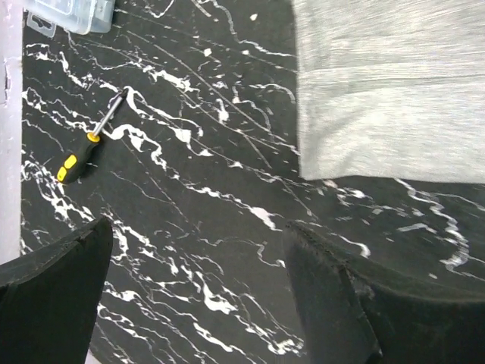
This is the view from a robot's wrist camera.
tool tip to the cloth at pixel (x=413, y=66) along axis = 4.6 in.
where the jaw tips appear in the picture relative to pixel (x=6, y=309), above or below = Above.
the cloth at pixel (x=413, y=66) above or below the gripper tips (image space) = Above.
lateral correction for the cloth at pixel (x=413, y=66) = Right.
